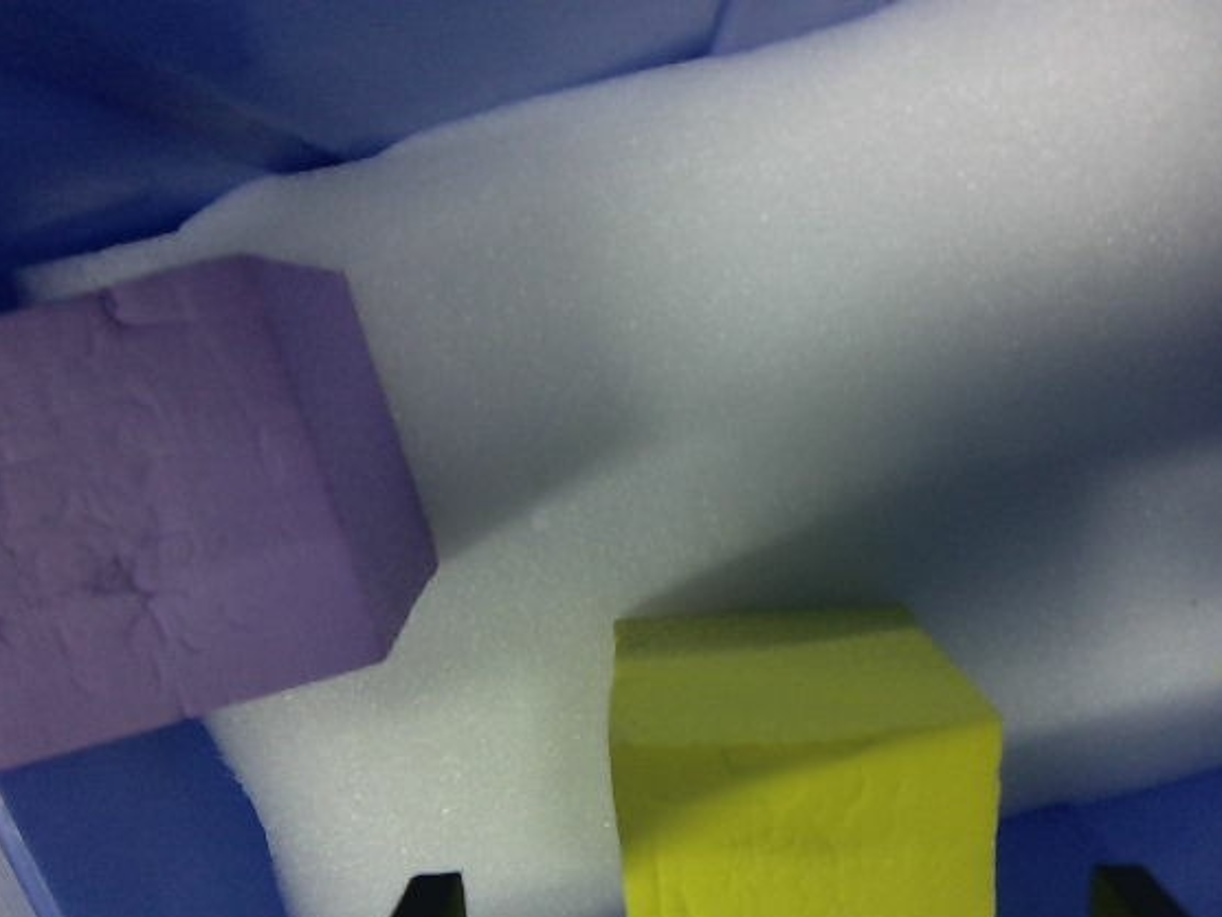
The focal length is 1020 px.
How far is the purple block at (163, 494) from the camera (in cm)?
13.3
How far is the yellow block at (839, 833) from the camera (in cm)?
14.9
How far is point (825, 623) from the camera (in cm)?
19.7
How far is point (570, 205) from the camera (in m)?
0.188
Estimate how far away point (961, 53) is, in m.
0.185
